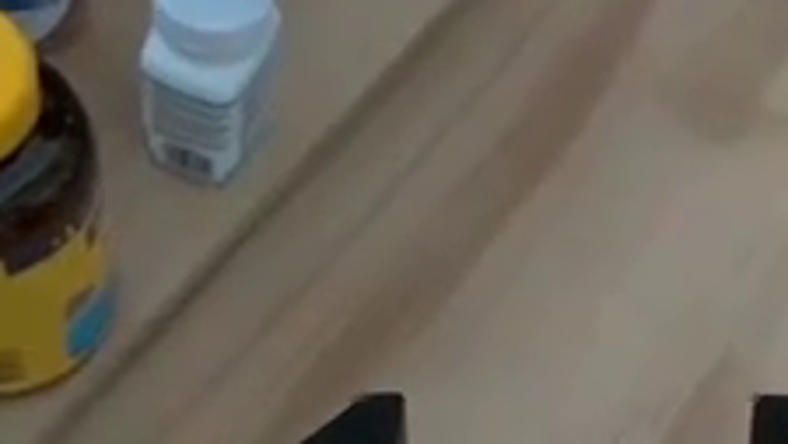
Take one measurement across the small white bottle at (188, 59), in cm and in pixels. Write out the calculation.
True span ≈ 4.3 cm
Endpoints: (141, 53), (270, 71)
Span in pixels = √((270 - 141)² + (71 - 53)²) = 130 px
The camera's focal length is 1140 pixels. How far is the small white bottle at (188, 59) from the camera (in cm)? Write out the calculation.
Depth = focal length × true span / span in pixels = 1140 × 4.3 / 130 = 37.7 cm
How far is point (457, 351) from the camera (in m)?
0.47
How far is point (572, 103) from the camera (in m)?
0.56
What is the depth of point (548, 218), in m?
0.52
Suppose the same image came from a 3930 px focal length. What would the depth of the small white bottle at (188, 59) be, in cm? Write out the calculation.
Depth = focal length × true span / span in pixels = 3930 × 4.3 / 130 = 130.0 cm
